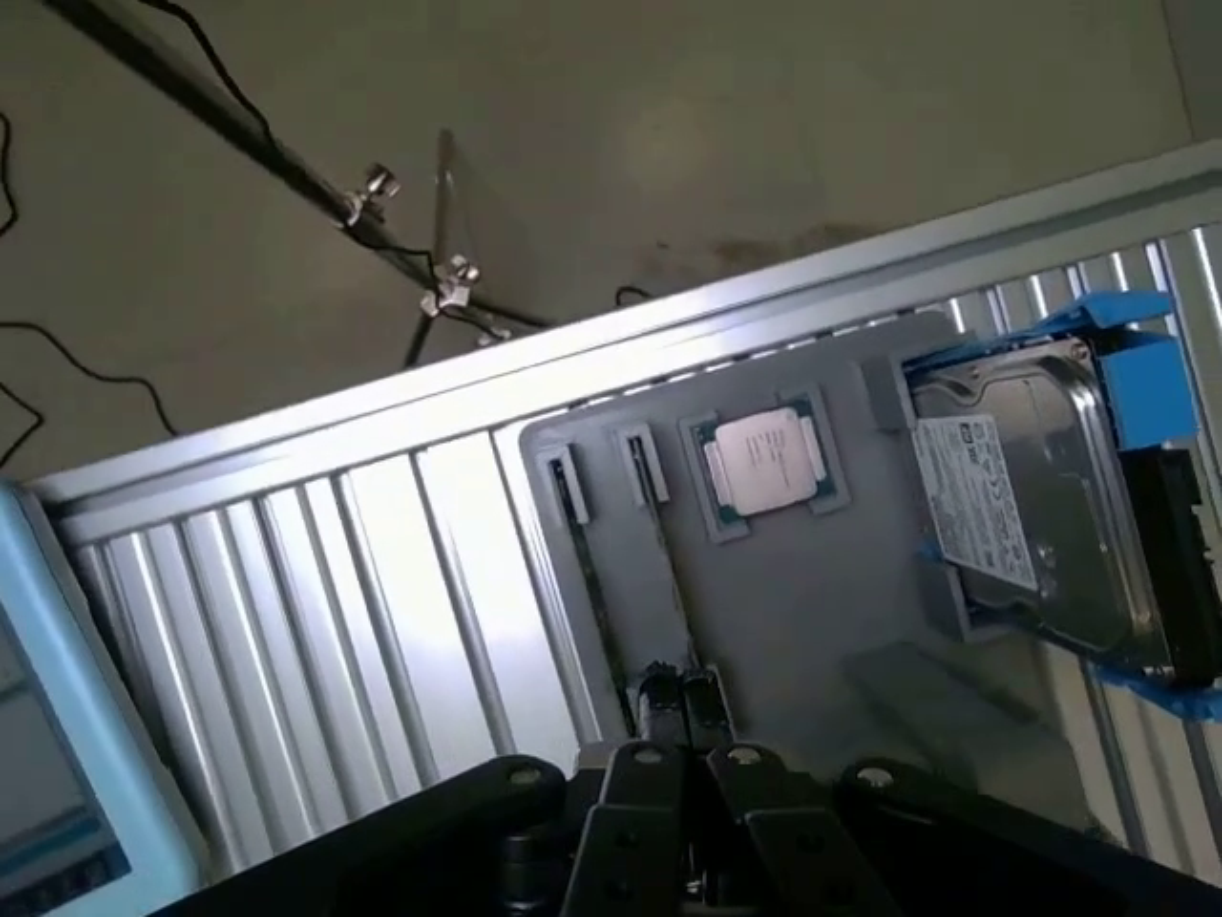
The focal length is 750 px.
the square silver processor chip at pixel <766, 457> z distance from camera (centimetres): 33.1
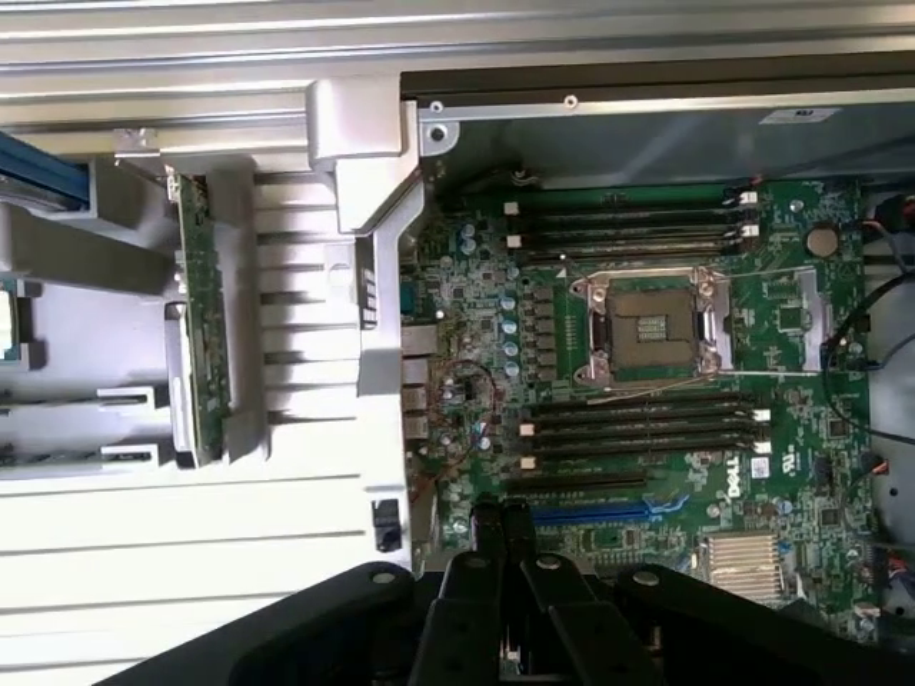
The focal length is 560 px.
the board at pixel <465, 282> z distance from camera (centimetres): 35.9
